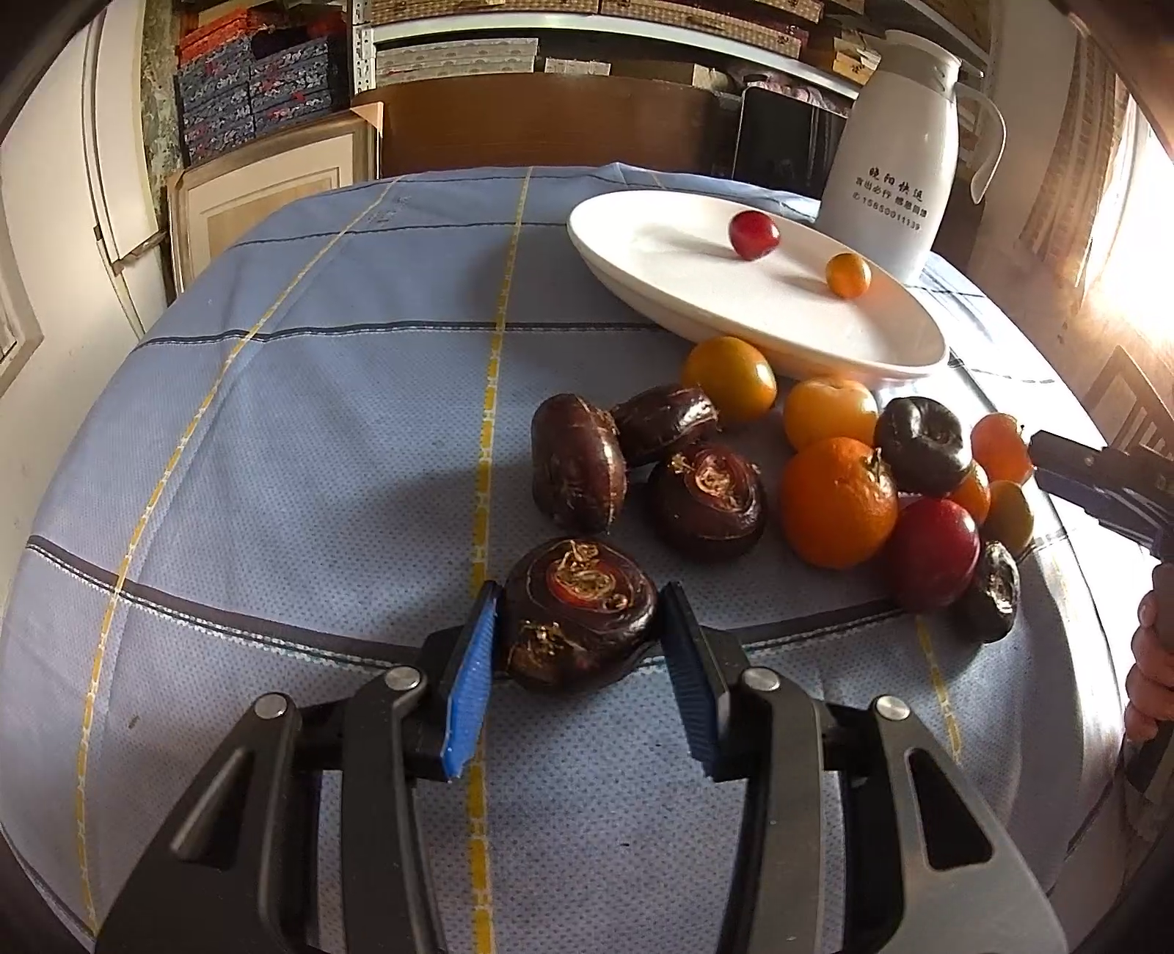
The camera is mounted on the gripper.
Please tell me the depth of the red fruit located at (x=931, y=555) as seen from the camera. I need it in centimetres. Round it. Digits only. 11
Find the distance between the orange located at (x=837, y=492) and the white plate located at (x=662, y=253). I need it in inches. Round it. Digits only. 9
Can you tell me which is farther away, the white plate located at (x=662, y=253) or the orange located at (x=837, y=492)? white plate
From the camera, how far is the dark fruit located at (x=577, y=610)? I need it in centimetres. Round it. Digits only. 10
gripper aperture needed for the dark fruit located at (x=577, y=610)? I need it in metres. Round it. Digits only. 0.04
